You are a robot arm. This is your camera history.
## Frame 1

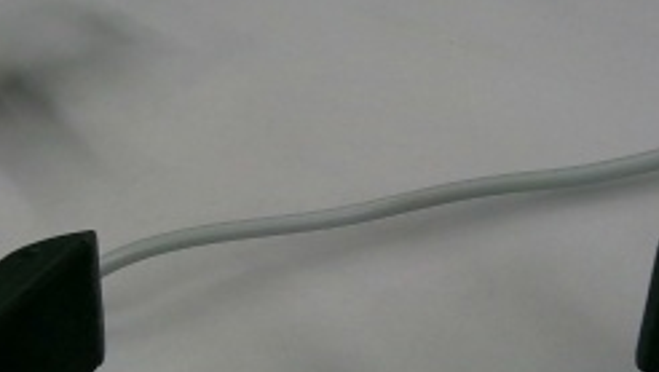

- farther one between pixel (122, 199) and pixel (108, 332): pixel (122, 199)
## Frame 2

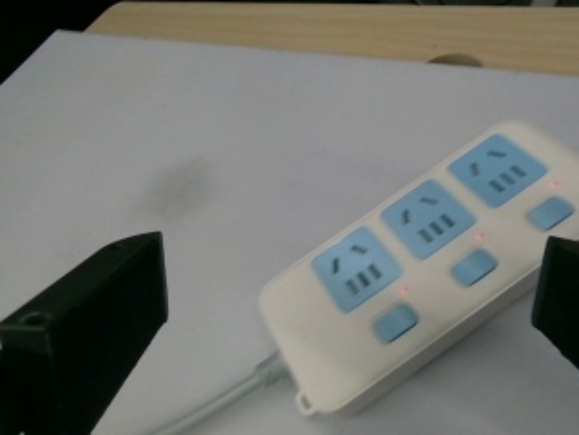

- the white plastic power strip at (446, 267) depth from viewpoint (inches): 7
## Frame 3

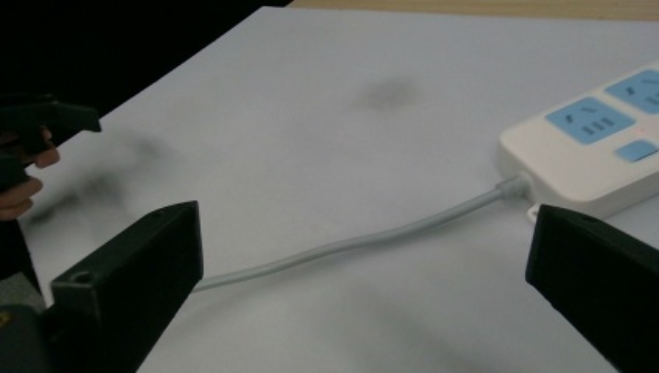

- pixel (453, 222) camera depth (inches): 9
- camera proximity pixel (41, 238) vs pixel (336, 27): pixel (41, 238)
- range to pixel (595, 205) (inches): 7
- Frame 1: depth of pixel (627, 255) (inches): 7
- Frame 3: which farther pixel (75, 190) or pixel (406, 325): pixel (75, 190)
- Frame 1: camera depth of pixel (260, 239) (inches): 9
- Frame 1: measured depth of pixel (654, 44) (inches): 10
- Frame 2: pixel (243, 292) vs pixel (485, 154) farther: pixel (243, 292)
